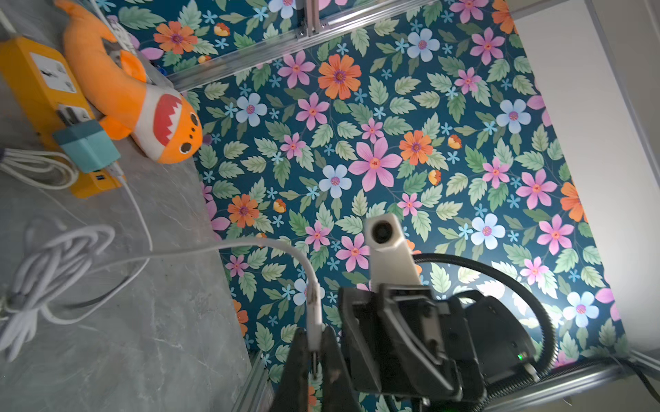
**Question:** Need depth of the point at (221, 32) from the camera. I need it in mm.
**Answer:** 526

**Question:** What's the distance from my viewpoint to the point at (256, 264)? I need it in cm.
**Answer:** 64.1

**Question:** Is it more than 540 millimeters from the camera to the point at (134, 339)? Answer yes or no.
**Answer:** No.

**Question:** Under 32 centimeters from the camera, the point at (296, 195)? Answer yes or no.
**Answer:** No.

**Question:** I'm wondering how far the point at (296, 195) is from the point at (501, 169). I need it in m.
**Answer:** 0.569

